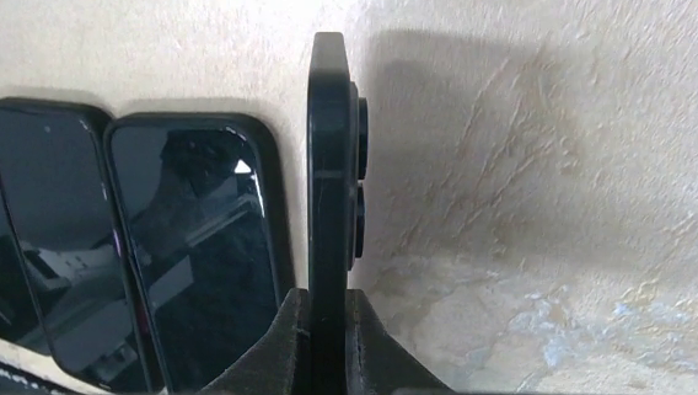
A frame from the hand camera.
Of the spot at pixel (447, 326) and the spot at pixel (599, 140), the one nearer the lens is the spot at pixel (599, 140).
The distance between the lens and the spot at pixel (665, 337) is 158 mm.
The distance of the spot at pixel (447, 326) from the spot at pixel (644, 346) is about 61 mm.
The z-distance from the camera to the spot at pixel (200, 361) is 233 mm.
The range from the camera to the spot at pixel (419, 43) is 160 mm.
From where the picture was taken, the spot at pixel (644, 346) is about 161 mm away.
